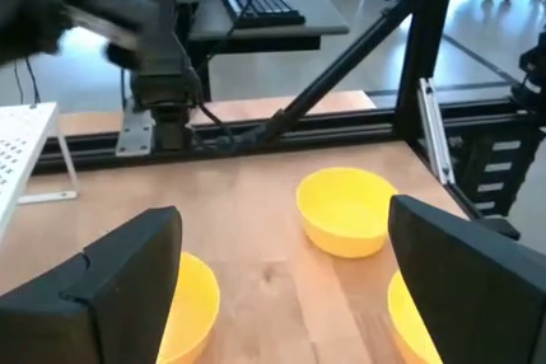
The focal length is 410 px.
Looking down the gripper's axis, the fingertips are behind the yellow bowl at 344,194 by 36.6 centimeters.
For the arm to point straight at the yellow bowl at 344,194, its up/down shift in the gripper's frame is 18.4 centimeters down.
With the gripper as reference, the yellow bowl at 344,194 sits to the right.
